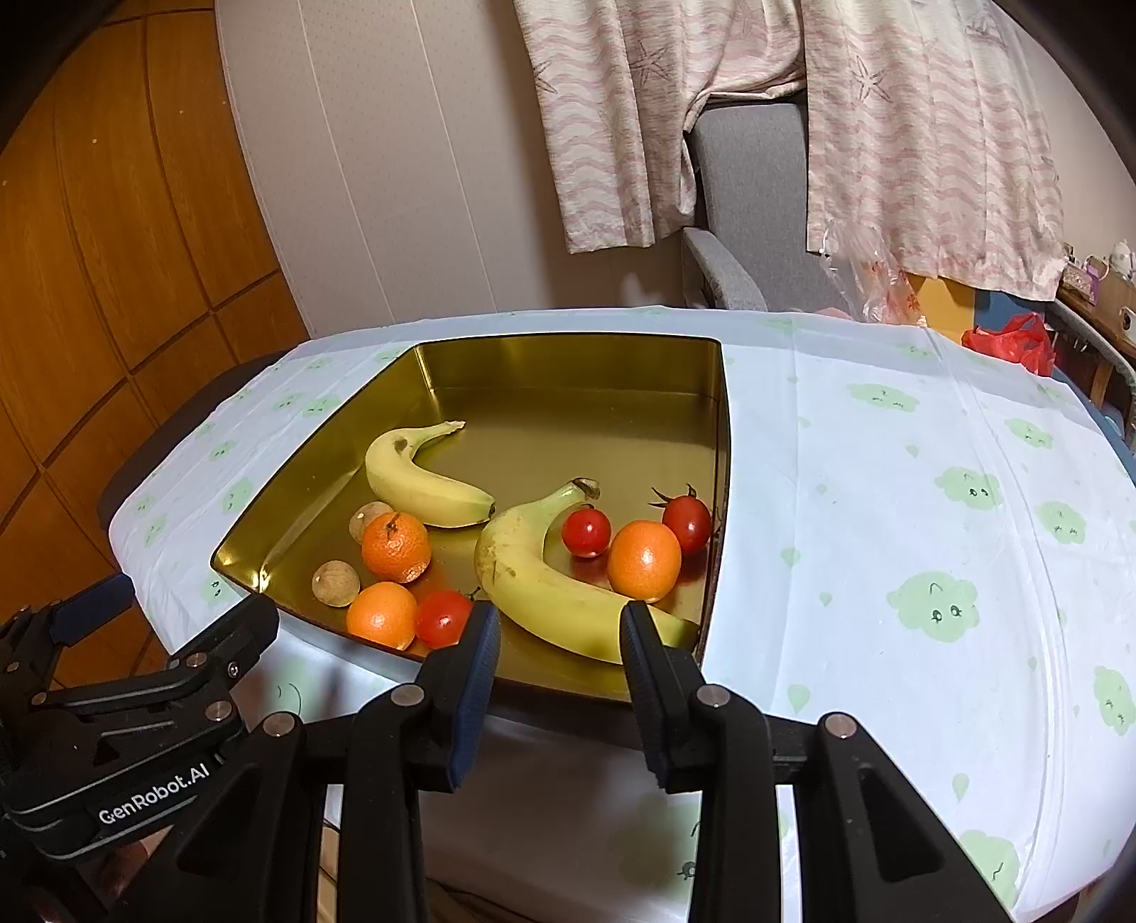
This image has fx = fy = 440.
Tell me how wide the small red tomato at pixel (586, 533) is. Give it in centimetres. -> about 2.6 cm
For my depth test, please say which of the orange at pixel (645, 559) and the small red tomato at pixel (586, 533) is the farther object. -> the small red tomato
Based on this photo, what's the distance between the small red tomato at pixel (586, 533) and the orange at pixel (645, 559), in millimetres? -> about 41 mm
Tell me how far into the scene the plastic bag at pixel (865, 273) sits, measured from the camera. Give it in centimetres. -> about 51.9 cm
